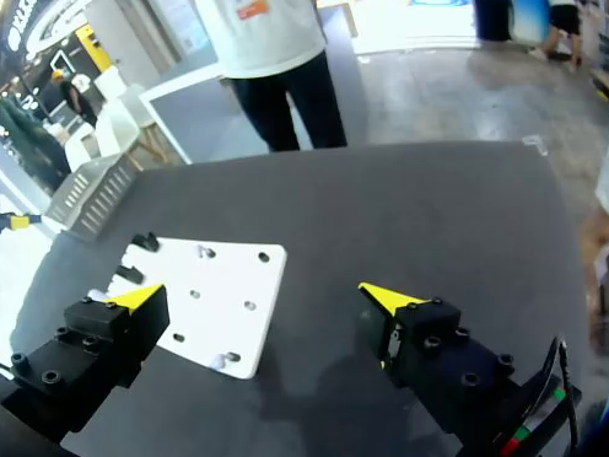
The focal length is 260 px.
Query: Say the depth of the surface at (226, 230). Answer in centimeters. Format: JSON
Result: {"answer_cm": 35.8}
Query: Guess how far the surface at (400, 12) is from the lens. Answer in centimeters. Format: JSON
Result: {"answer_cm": 202.1}
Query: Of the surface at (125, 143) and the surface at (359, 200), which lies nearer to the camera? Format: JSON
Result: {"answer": "surface at (359, 200)"}
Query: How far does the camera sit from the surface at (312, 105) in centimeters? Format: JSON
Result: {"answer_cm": 81.8}
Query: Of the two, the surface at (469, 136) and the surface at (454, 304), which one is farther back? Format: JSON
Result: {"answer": "surface at (469, 136)"}
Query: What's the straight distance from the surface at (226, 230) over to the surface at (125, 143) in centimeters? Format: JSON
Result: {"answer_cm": 180.7}
